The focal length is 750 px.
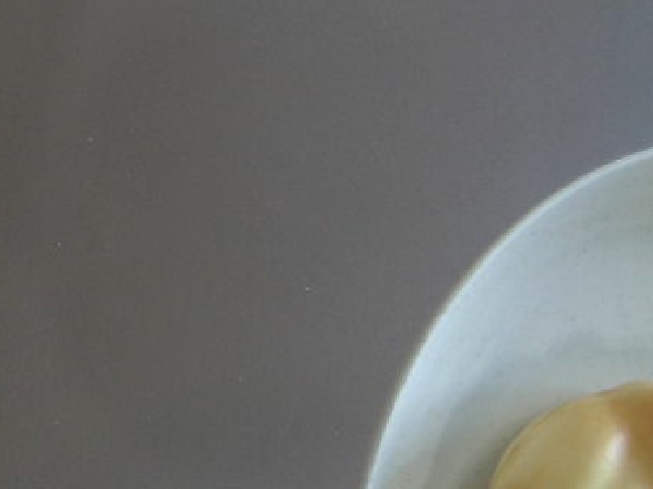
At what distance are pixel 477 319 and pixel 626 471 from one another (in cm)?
4.3

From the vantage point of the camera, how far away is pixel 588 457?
0.161 metres

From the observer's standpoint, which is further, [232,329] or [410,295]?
[410,295]

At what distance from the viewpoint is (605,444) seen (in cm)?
16.2

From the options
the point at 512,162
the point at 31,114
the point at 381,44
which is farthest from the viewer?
the point at 512,162

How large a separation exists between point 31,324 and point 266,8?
15.9 centimetres

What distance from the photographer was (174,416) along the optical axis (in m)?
0.300

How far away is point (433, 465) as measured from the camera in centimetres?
16.5

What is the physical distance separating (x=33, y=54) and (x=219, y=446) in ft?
0.560

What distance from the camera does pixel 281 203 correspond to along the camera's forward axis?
0.316 meters

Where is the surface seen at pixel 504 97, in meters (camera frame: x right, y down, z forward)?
(0.083, -0.069, 0.354)

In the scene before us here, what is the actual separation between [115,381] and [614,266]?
19.0 centimetres

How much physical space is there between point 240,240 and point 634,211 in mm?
165

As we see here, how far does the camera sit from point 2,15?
10.91 inches

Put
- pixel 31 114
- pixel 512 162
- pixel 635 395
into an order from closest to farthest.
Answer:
pixel 635 395, pixel 31 114, pixel 512 162

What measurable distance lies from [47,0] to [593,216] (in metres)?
0.216

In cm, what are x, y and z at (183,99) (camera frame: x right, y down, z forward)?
(-5.8, -5.9, 30.1)

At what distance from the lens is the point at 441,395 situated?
6.66 inches

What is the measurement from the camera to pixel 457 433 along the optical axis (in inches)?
6.63

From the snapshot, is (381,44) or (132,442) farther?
(381,44)

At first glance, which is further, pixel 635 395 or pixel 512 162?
pixel 512 162

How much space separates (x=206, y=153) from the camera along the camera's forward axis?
0.999 feet

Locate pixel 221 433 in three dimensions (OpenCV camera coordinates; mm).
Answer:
(-43, 76, 306)
